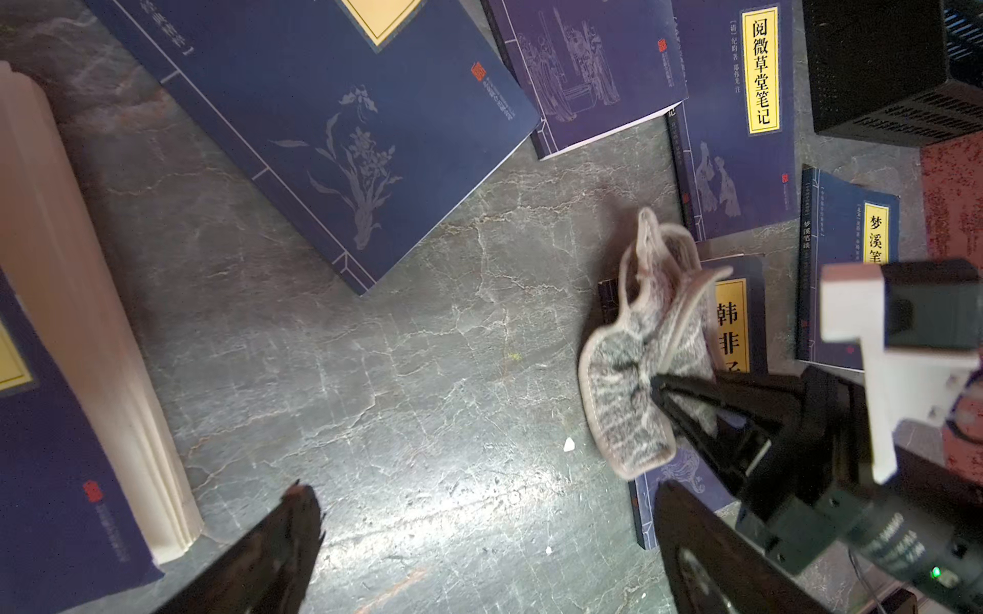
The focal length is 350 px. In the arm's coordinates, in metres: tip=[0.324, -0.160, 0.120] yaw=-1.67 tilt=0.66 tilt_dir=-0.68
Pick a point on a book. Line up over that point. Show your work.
Book: at (363, 103)
Spot straight below the gripper: (411, 413)
Error right in the picture ~ -0.030 m
Error up in the picture ~ 0.151 m
Picture right, in the arm's axes = (cos(yaw), sin(yaw)) = (cos(-1.67), sin(-1.67)) = (-0.099, -0.995)
Picture up, in the arm's axes = (-sin(yaw), cos(yaw)) = (0.995, -0.099)
Move = error right * picture right + error up * picture up = -0.030 * (-0.099, -0.995) + 0.151 * (0.995, -0.099) = (0.153, 0.015) m
New position = tip + move = (0.324, -0.160) + (0.153, 0.015) = (0.477, -0.145) m
Length of the move = sqrt(0.153**2 + 0.015**2) = 0.154 m
Lined up already (within 0.02 m)? 0.154 >= 0.02, so no
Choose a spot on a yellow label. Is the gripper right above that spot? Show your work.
Yellow label: at (759, 22)
Spot straight below the gripper: (411, 413)
Error right in the picture ~ 0.283 m
Error up in the picture ~ 0.289 m
Picture right, in the arm's axes = (cos(yaw), sin(yaw)) = (cos(-1.67), sin(-1.67)) = (-0.099, -0.995)
Picture up, in the arm's axes = (-sin(yaw), cos(yaw)) = (0.995, -0.099)
Move = error right * picture right + error up * picture up = 0.283 * (-0.099, -0.995) + 0.289 * (0.995, -0.099) = (0.260, -0.310) m
New position = tip + move = (0.324, -0.160) + (0.260, -0.310) = (0.584, -0.470) m
Length of the move = sqrt(0.260**2 + (-0.310)**2) = 0.405 m
Lined up (within 0.02 m)? 0.405 >= 0.02, so no
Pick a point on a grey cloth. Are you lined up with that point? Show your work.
Grey cloth: at (660, 337)
Spot straight below the gripper: (411, 413)
Error right in the picture ~ 0.147 m
Error up in the picture ~ 0.040 m
Picture right, in the arm's axes = (cos(yaw), sin(yaw)) = (cos(-1.67), sin(-1.67)) = (-0.099, -0.995)
Picture up, in the arm's axes = (-sin(yaw), cos(yaw)) = (0.995, -0.099)
Move = error right * picture right + error up * picture up = 0.147 * (-0.099, -0.995) + 0.040 * (0.995, -0.099) = (0.025, -0.150) m
New position = tip + move = (0.324, -0.160) + (0.025, -0.150) = (0.349, -0.310) m
Length of the move = sqrt(0.025**2 + (-0.150)**2) = 0.152 m
Lined up (within 0.02 m)? 0.152 >= 0.02, so no
